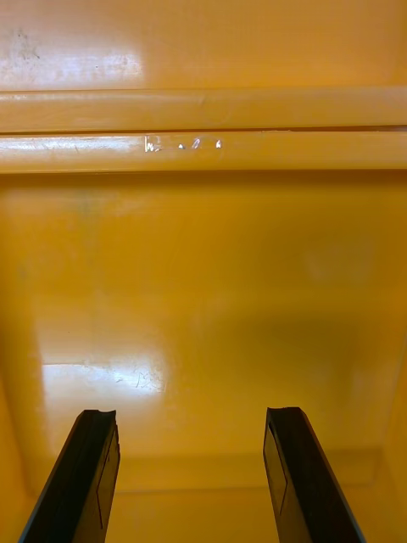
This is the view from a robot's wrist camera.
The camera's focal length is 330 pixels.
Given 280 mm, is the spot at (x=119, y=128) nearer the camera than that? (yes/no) yes
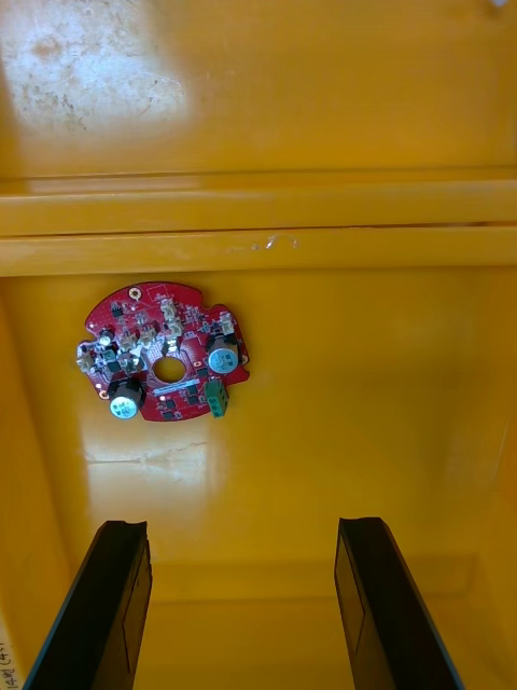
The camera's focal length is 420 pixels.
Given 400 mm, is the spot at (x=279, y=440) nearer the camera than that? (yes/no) yes
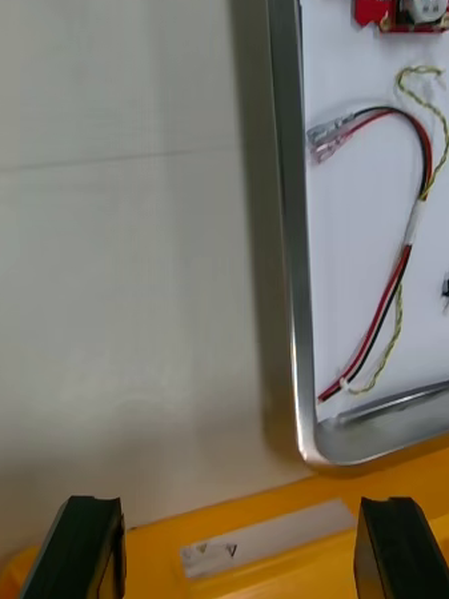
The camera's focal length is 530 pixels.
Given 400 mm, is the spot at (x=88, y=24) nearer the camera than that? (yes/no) yes
